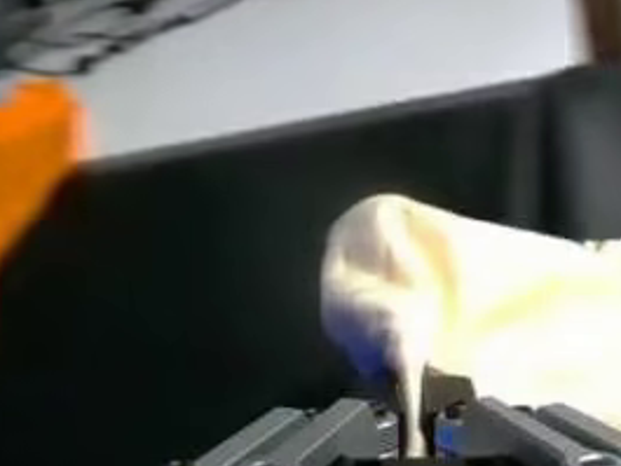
From the viewpoint of this photo, the surface at column 115, row 221 is 551 millimeters away.
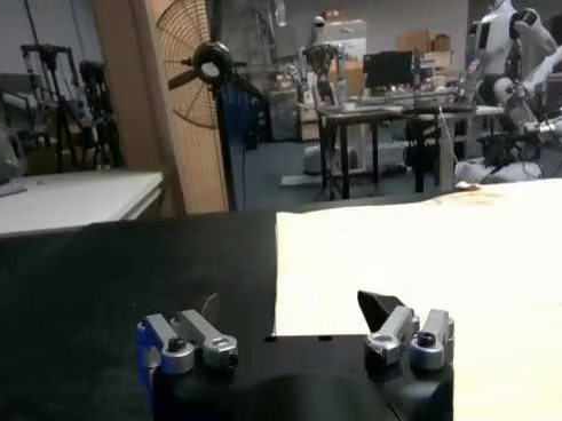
From the viewpoint of this photo, the shirt located at column 481, row 287 is 382 millimeters away.
